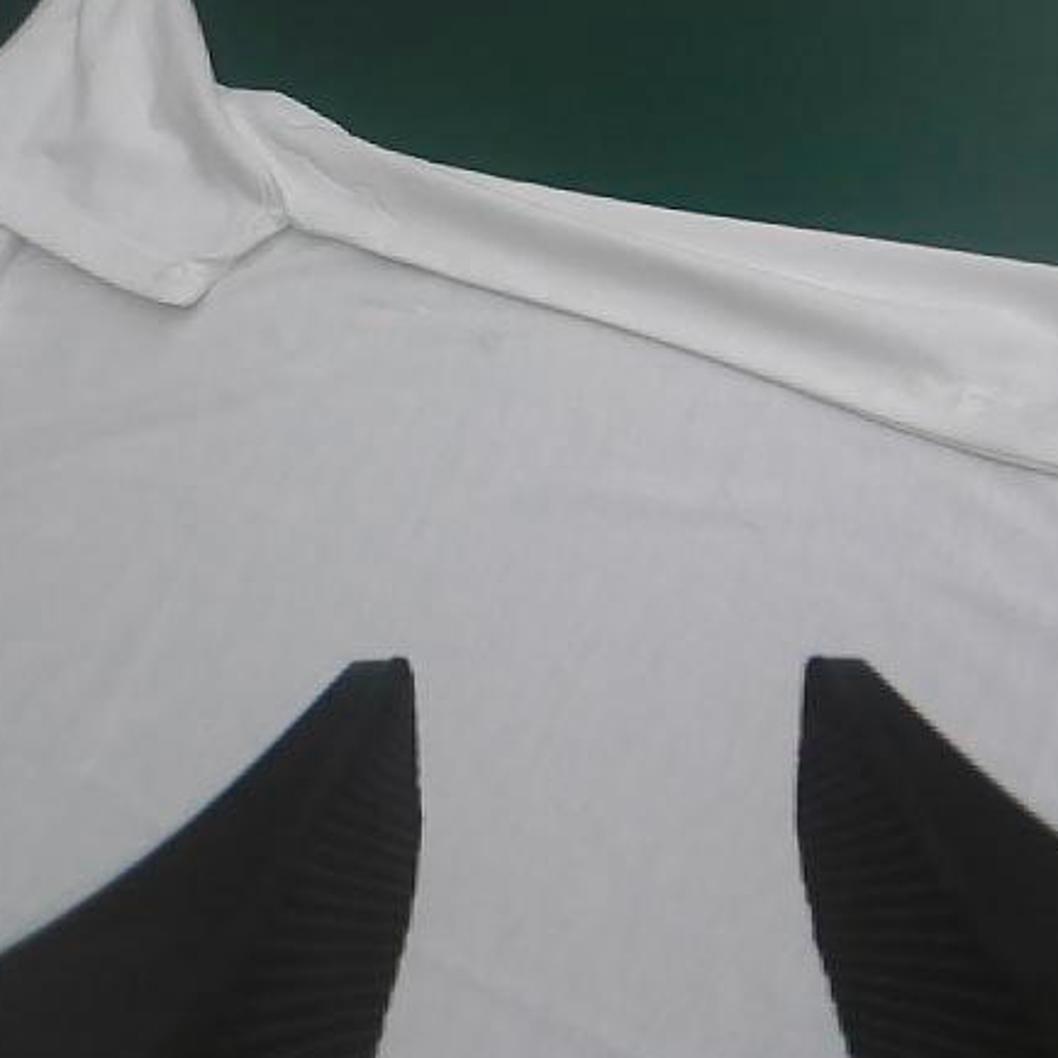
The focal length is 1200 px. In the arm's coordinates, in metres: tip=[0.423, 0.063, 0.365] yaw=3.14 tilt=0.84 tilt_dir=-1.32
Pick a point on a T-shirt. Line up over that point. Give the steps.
T-shirt: pixel (210, 398)
Spot straight below the gripper: (825, 928)
Offset right in the image ≈ -0.244 m
Offset up in the image ≈ 0.208 m
Image right, in the arm's axes = (cos(yaw), sin(yaw)) = (cos(3.14), sin(3.14)) = (-1.000, 0.002)
Image up, in the arm's axes = (-sin(yaw), cos(yaw)) = (-0.002, -1.000)
Move = offset right × image right + offset up × image up = -0.244 × (-1.000, 0.002) + 0.208 × (-0.002, -1.000) = (0.244, -0.208) m
Goal = tip + move = (0.423, 0.063) + (0.244, -0.208) = (0.667, -0.145) m
Length of the move = √(0.244² + (-0.208)²) = 0.321 m
Already lined up (within 0.02 m)? 0.321 ≥ 0.02, so no
